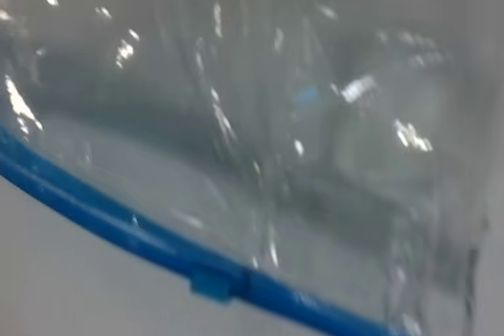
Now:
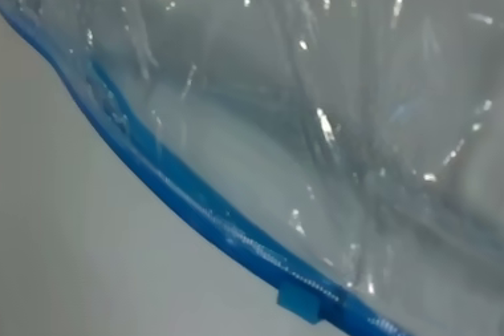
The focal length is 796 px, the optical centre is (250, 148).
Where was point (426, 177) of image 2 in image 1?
[310, 158]
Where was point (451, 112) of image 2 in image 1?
[320, 102]
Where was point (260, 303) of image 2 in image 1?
[161, 300]
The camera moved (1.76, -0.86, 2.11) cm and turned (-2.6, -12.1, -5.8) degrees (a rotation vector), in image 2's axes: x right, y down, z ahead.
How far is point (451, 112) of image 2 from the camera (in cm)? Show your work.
Same point in image 1: (320, 102)
Lens distortion: small
Corrected for the turn = (320, 102) rotated by (2.6, 12.1, 5.8) degrees = (502, 79)
Disparity in x = 502 - 451 = 51 px
Pixels from centre = 502 - 250 = 252 px
Depth = (focal length * move right - pixels from centre * move ahead) / disparity = (796 * 1.76 - 252 * 2.11) / 51 = (1400.96 - 531.72) / 51 = 869.24 / 51 = 17.0 cm
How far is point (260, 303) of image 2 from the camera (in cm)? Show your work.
Same point in image 1: (161, 300)
Lens distortion: small
Corrected for the turn = (161, 300) rotated by (2.6, 12.1, 5.8) degrees = (317, 261)
Disparity in x = 317 - 260 = 57 px
Pixels from centre = 317 - 250 = 67 px
Depth = (focal length * move right - pixels from centre * move ahead) / disparity = (796 * 1.76 - 67 * 2.11) / 57 = (1400.96 - 141.37) / 57 = 1259.59 / 57 = 22.1 cm
